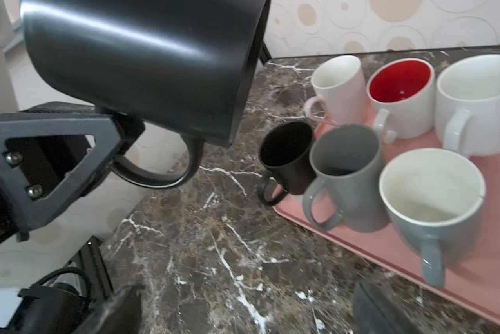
Seen from the wrist camera, the slipping pivot could strike cups seen at (137, 30) is offset from the fingertips by 1.7 inches to the left.
The distance from the camera to the slipping pivot could strike cups seen at (137, 30) comes out to 4.2 inches.
Judging by the wrist camera, the tool tip reaches alignment with the slipping pivot could strike cups seen at (137, 30) by moving up.
